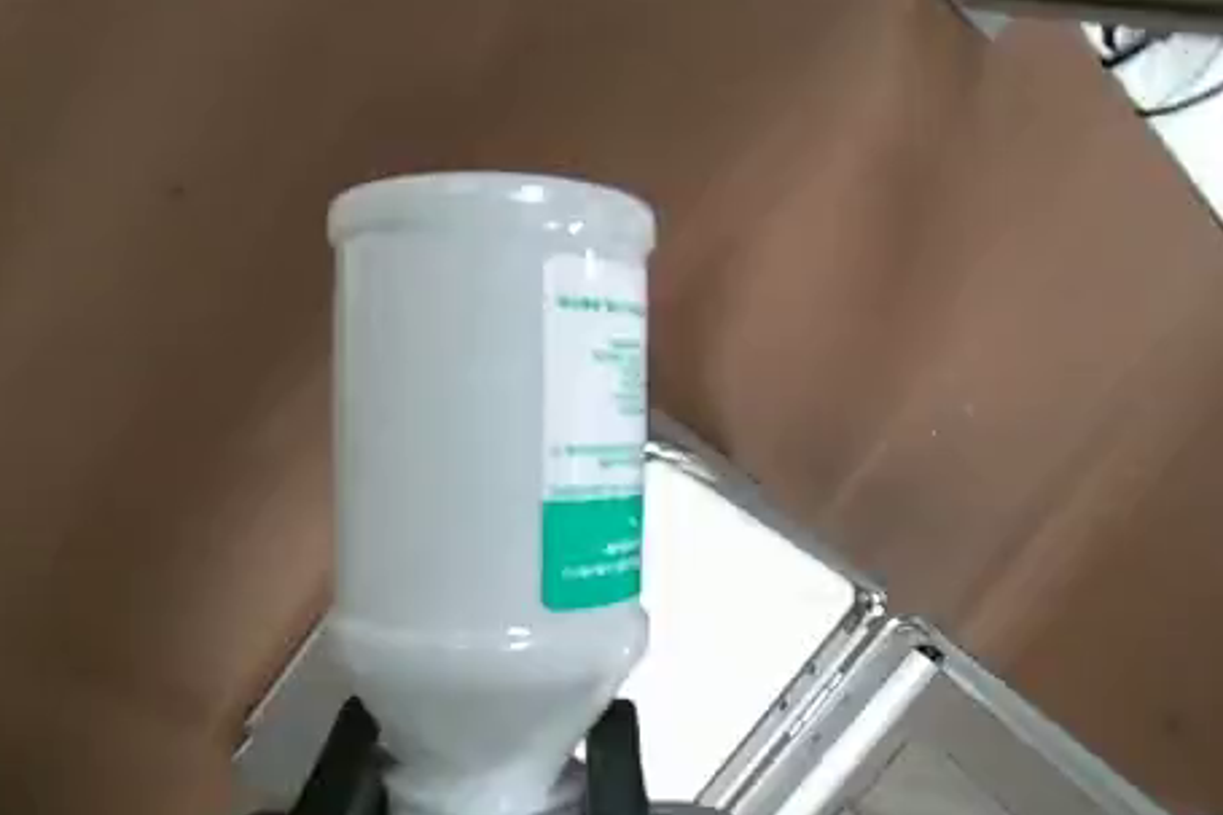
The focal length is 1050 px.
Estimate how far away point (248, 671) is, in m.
0.48
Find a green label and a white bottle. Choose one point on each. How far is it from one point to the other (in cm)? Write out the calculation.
Green label: pixel (592, 533), depth ≈ 13.1 cm
White bottle: pixel (485, 628), depth ≈ 12.7 cm
Difference in the image plane ≈ 1.7 cm
Depth difference = 13.1 - 12.7 = 0.4 cm
Distance = √(difference in the image plane² + depth difference²) = √(1.7² + 0.4²) = 1.7 cm
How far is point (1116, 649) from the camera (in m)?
0.75
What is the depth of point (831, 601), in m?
0.44
